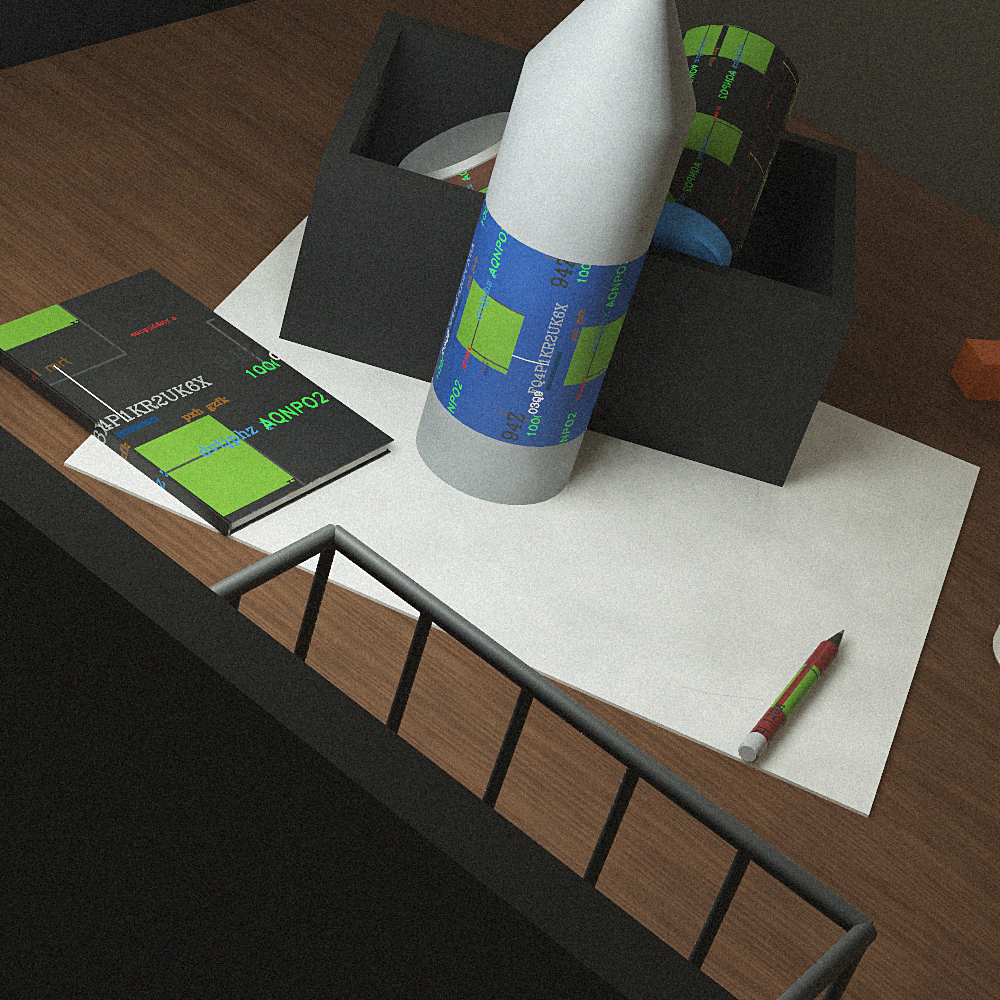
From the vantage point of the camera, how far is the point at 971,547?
1313 millimetres

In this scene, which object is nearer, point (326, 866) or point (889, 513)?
point (326, 866)

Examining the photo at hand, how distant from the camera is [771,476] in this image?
4.282 feet

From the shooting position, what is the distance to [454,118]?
1411mm

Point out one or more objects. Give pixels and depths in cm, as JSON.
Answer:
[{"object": "pen", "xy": [789, 699], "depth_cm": 114.0}]

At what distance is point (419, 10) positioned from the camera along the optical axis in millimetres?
1687

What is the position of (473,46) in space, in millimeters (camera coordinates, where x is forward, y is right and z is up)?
(1382, -16, 274)

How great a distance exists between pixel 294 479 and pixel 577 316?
16.9 cm

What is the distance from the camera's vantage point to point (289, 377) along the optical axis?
125.3 cm

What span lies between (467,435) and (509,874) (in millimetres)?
708

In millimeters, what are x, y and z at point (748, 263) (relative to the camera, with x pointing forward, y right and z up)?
(1441, 157, 149)

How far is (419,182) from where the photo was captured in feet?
4.04

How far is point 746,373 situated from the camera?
126.8 centimetres

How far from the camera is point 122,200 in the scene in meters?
1.37

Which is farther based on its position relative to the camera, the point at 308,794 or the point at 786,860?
the point at 786,860

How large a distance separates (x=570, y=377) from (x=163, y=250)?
11.63 inches

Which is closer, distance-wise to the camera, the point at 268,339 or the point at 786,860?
the point at 786,860

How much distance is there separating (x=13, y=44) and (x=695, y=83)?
52.1cm
